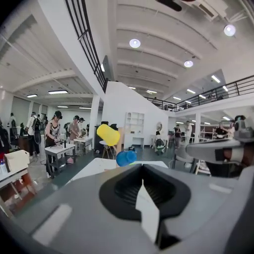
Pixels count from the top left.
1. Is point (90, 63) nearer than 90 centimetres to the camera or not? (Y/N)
N
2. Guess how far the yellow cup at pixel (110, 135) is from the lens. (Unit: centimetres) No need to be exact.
29 centimetres
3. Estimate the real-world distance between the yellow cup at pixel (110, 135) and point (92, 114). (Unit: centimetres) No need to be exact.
321 centimetres
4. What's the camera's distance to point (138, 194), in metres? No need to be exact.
0.31 metres
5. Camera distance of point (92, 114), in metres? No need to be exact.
3.12 metres
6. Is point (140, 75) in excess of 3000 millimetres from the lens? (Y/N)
Y
